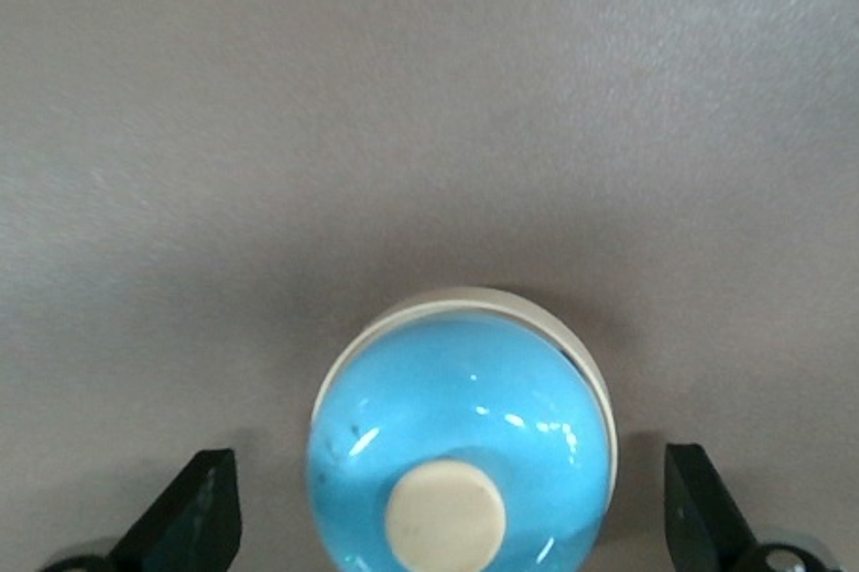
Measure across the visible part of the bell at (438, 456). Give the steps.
True span ≈ 5.7 cm
Endpoints: (308, 450), (613, 465)
Apparent span = √((613 − 308)² + (465 − 450)²) = 305 px
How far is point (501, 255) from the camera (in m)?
0.158
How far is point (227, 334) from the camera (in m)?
0.163
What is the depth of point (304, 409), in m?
0.163
